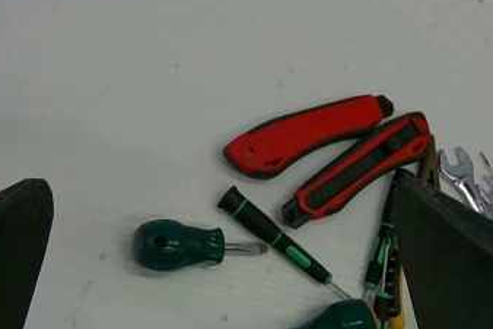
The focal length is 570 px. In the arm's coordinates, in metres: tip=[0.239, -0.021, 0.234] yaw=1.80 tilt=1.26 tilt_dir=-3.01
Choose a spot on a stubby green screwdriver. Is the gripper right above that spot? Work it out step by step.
Stubby green screwdriver: pixel (178, 243)
Spot straight below the gripper: (128, 284)
Error right in the image ≈ 0.028 m
Error up in the image ≈ 0.023 m
Image right, in the arm's axes = (cos(yaw), sin(yaw)) = (cos(1.80), sin(1.80)) = (-0.227, 0.974)
Image up, in the arm's axes = (-sin(yaw), cos(yaw)) = (-0.974, -0.227)
Move = error right * image right + error up * image up = 0.028 * (-0.227, 0.974) + 0.023 * (-0.974, -0.227) = (-0.029, 0.022) m
New position = tip + move = (0.239, -0.021) + (-0.029, 0.022) = (0.210, 0.001) m
Distance to move = sqrt((-0.029)^2 + 0.022^2) = 0.036 m
Lined up (within 0.02 m)? 0.036 >= 0.02, so no
